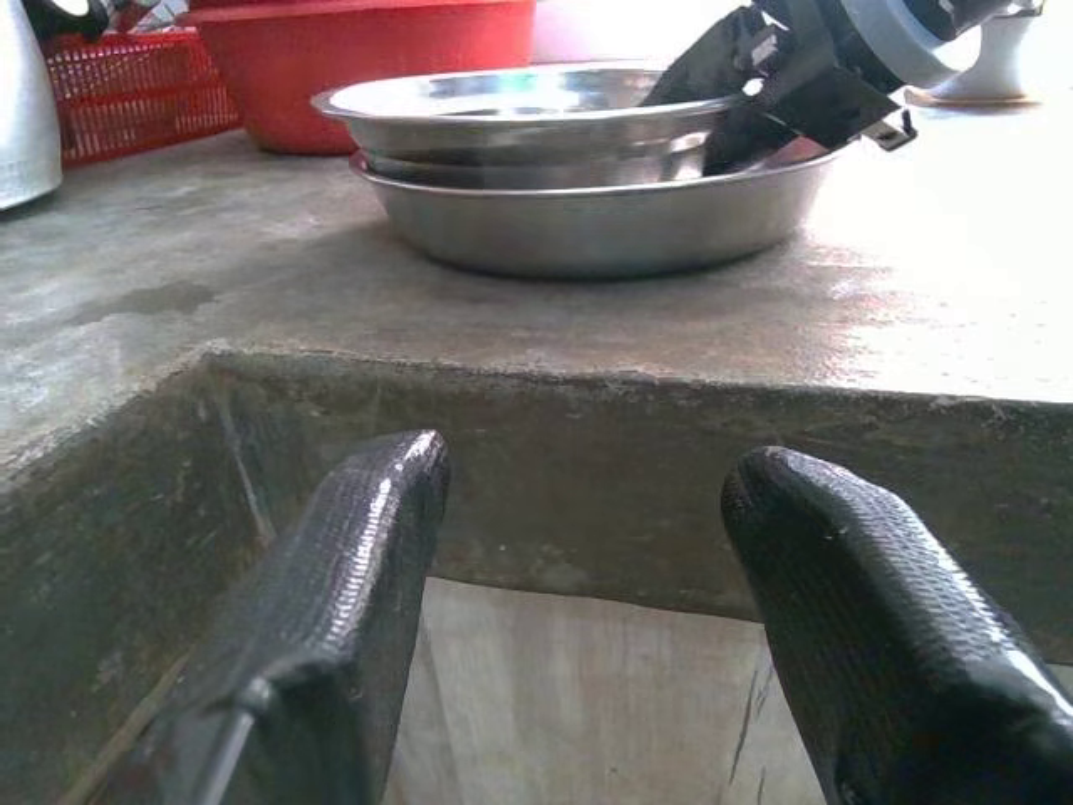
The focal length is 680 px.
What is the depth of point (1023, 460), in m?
0.147
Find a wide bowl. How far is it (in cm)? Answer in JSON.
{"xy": [590, 233], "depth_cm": 20.8}
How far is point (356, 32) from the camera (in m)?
0.411
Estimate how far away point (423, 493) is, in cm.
8.8
